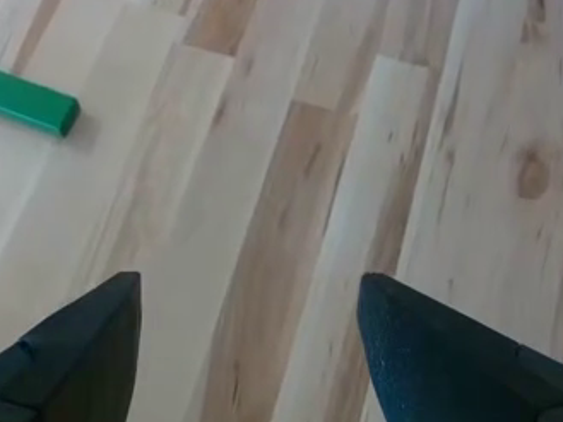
**Please report the distance between the lens and the surface at column 503, row 293. Give it in inches.**
13.0

**What's farther from the viewpoint: the surface at column 55, row 26 or the surface at column 257, row 400?**
surface at column 55, row 26

**In this picture, how far from the camera is the surface at column 240, row 72? Give it in inches.**
14.5

**Distance of the surface at column 408, row 339 from the lens? Give it in inches.**
3.5

**How far back from the lens is the surface at column 28, row 181? Give it in inches.**
13.0

**Along the viewing direction, how far away is the surface at column 557, row 332? Give it in inches.**
12.8

**Tell me the distance between the surface at column 55, row 26 and the surface at column 408, row 339. Give it in inches.**
14.4

